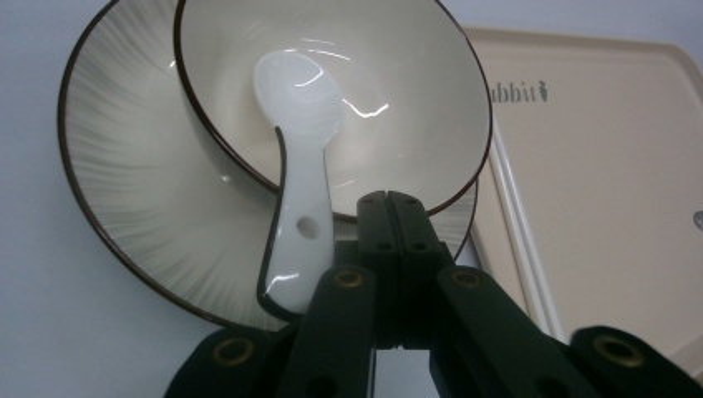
Prompt: The point at 567,53 closer than the point at 349,168? True or false?
Response: false

Prompt: Using depth, how far is the point at 72,340 from the point at 327,296? Reply in plain English.
Response: Straight-line distance, the point at 72,340 to the point at 327,296: 0.119 m.

Prompt: please estimate depth for the point at 161,33
Reply in plain English.
Response: In camera coordinates, the point at 161,33 has a depth of 0.157 m.

Prompt: quick check: the point at 72,340 or the point at 445,281 closer to cam? Reply in plain English.
Response: Of the point at 72,340 and the point at 445,281, the one in front from the camera's view is the point at 445,281.

Prompt: Need the closer of the point at 128,325 and the point at 327,296 to the camera. Reply in plain English.
Response: The point at 128,325 and the point at 327,296 differ in depth, and the closer of them is the point at 327,296.

Prompt: If you stretched a string from the point at 161,33 straight to the point at 349,168, how long would it be? Reply in plain English.
Response: Between the point at 161,33 and the point at 349,168, the distance is 0.103 m.

